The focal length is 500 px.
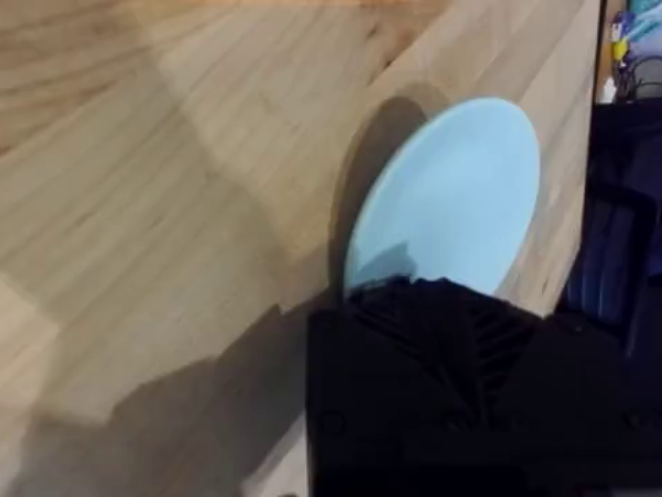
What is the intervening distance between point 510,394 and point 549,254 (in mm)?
399

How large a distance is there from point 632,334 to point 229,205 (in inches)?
51.72

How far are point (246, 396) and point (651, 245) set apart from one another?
1.148 m

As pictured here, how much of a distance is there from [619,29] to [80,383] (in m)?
1.761

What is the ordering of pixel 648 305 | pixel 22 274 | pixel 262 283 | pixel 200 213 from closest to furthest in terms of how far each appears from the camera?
pixel 22 274 < pixel 200 213 < pixel 262 283 < pixel 648 305

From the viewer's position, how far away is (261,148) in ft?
0.457

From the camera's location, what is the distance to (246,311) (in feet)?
0.484

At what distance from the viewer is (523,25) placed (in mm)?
305

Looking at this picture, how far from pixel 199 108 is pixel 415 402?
0.093 m

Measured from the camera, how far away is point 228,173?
0.428ft

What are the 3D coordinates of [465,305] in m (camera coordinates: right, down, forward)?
(0.045, 0.020, 0.174)

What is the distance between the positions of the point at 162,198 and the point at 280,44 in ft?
0.183

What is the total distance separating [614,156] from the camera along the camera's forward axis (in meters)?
1.298

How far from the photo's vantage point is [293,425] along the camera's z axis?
18.0cm

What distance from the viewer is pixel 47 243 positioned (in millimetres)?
94

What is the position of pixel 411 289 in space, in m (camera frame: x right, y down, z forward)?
(0.028, 0.014, 0.179)

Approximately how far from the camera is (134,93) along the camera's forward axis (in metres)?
0.104

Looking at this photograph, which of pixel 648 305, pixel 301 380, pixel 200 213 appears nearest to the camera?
pixel 200 213

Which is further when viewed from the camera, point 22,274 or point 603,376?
point 603,376

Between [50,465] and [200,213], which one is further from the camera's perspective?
[200,213]

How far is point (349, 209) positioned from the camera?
169 millimetres

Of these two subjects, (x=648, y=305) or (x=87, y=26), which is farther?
(x=648, y=305)

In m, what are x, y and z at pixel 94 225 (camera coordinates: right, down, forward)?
(-0.049, -0.005, 0.102)
